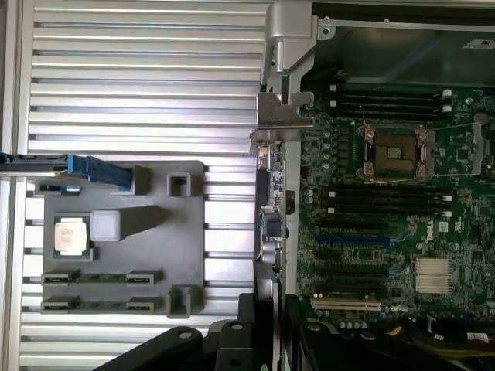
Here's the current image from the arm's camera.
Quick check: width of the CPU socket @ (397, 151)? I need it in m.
0.086 m
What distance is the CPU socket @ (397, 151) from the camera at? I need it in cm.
39.9 cm
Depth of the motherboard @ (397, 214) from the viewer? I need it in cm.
39.6 cm
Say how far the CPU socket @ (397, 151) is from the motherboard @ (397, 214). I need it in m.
0.083 m
